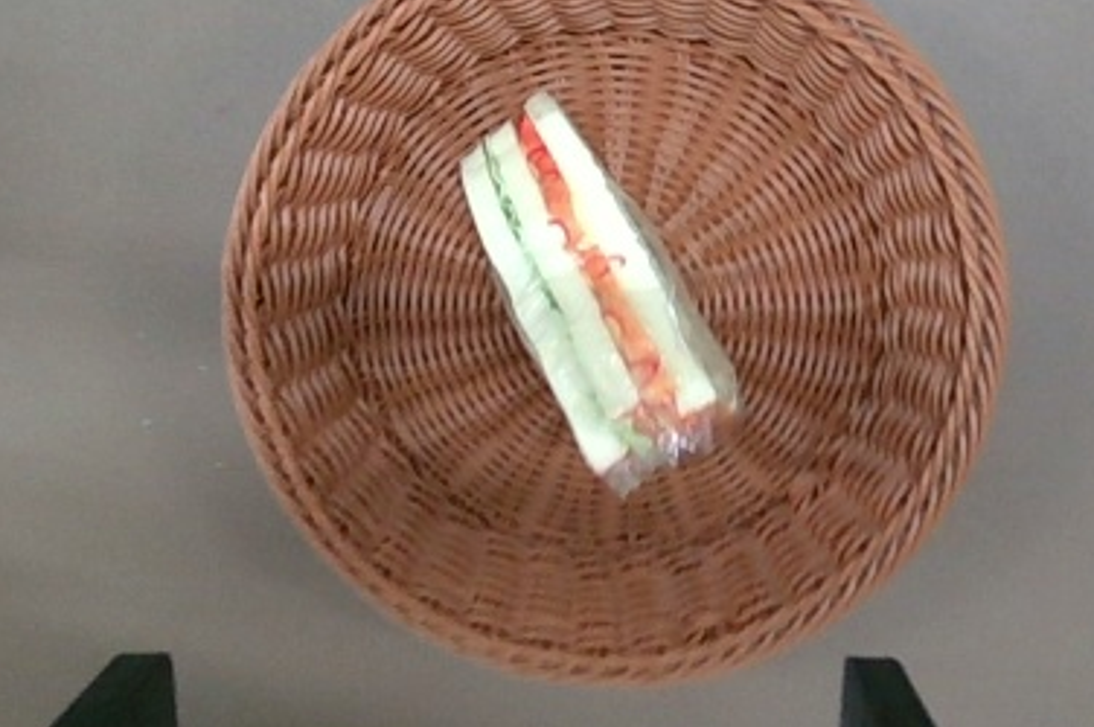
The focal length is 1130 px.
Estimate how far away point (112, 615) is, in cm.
50.5
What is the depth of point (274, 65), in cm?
45.8
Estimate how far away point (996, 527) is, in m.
0.489
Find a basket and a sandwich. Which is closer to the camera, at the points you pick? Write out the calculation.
Basket: pixel (784, 138), depth ≈ 44.7 cm
Sandwich: pixel (641, 382), depth ≈ 35.5 cm
Compare the depths: 35.5 < 44.7
Closer: sandwich
